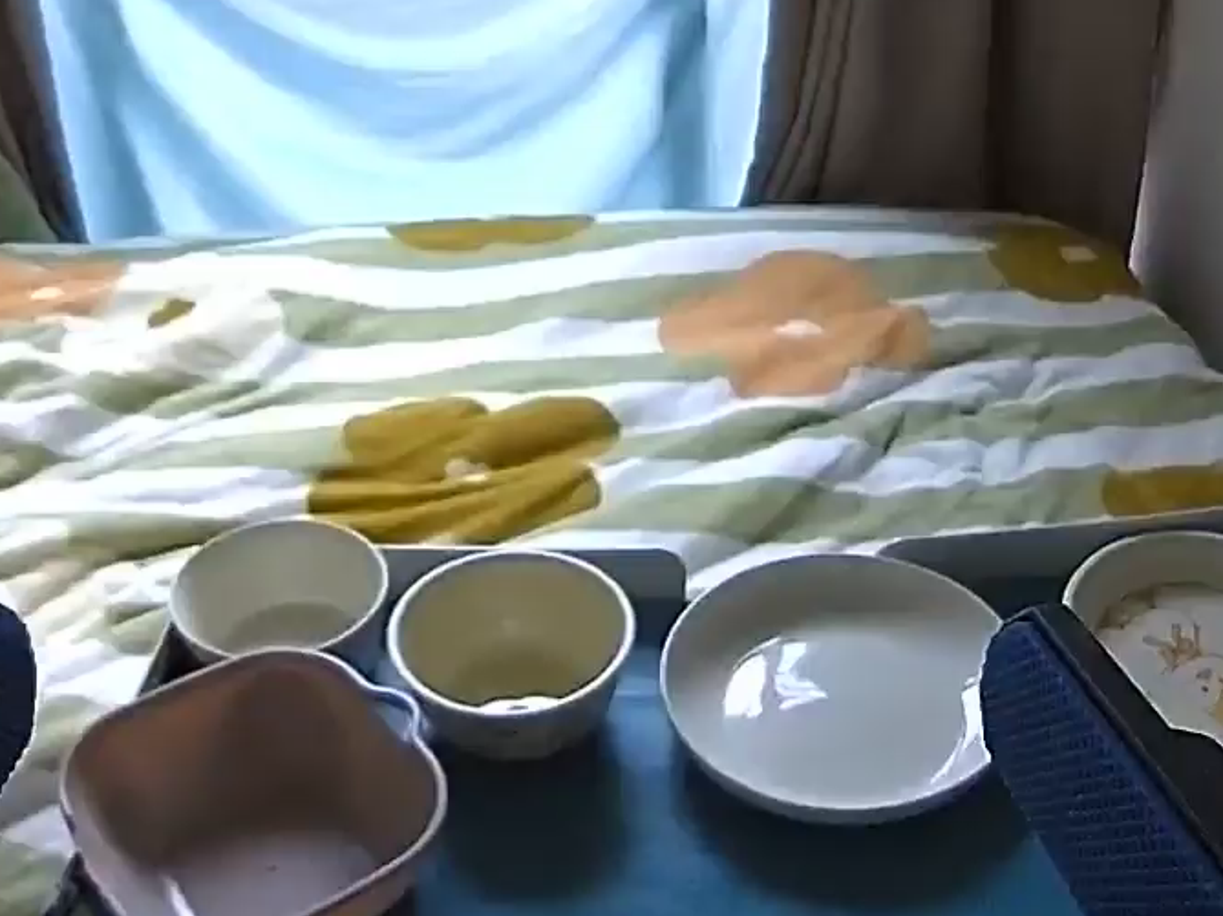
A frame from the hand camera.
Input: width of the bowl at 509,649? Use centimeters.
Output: ~11.5 cm
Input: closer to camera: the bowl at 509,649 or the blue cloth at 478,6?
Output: the bowl
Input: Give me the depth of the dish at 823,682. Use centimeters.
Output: ~53.6 cm
